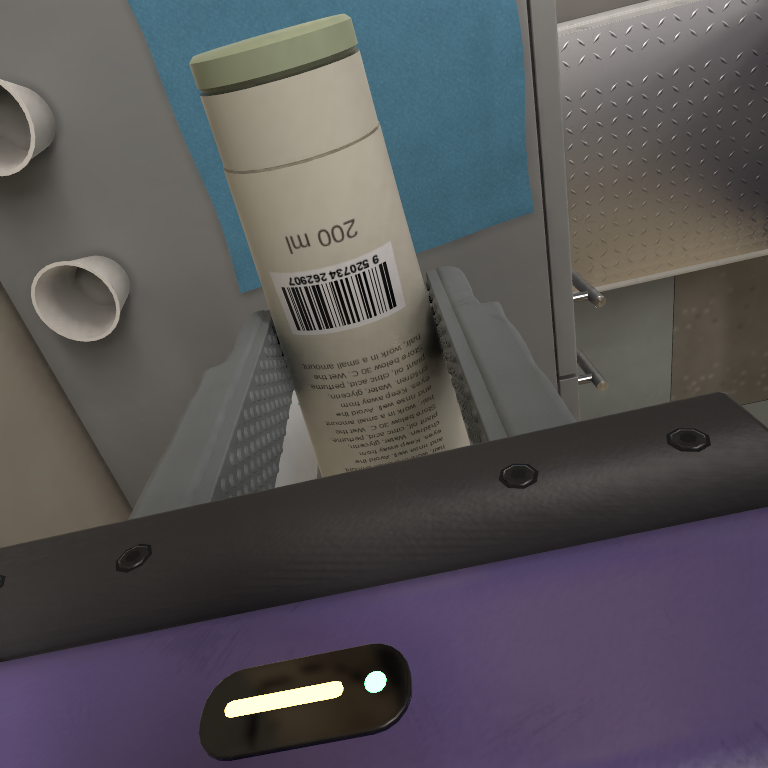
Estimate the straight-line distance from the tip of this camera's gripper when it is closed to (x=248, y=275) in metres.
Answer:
0.289

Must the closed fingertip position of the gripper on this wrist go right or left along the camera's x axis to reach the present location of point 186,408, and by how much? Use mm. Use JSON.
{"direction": "left", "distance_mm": 38}

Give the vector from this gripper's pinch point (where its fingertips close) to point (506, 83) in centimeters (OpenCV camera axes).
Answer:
(9.4, -18.9, 20.5)

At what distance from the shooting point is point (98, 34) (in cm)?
36.6

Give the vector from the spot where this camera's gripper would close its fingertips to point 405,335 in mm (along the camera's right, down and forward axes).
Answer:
(14, 6, -25)

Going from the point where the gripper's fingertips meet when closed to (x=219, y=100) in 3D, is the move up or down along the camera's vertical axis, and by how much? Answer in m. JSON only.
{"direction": "up", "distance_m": 0.041}

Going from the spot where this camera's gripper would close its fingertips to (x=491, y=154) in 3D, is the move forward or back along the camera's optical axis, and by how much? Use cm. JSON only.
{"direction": "forward", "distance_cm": 22.6}

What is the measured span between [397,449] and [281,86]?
4.45 inches

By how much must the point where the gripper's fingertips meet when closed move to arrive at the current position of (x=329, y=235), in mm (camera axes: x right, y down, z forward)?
(-5, -16, -50)

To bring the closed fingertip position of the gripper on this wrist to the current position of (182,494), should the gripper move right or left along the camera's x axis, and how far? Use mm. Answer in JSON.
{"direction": "left", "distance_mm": 28}

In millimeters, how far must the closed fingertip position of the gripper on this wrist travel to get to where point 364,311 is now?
36

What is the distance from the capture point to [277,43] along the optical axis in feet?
0.369

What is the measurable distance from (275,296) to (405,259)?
1.43 inches

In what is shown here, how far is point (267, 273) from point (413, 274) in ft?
0.130

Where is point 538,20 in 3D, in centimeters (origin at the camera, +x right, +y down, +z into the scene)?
(10.4, -24.5, 37.5)

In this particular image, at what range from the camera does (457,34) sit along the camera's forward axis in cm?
37.4

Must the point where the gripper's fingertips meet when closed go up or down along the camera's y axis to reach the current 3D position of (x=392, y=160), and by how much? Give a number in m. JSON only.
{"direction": "up", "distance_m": 0.144}

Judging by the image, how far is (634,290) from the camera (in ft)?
4.620

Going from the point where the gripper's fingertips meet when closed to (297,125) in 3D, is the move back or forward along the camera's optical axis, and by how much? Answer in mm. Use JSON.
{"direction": "back", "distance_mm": 64}

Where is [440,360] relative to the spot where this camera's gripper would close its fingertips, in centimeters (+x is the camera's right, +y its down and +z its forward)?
(2.6, 1.3, -0.9)
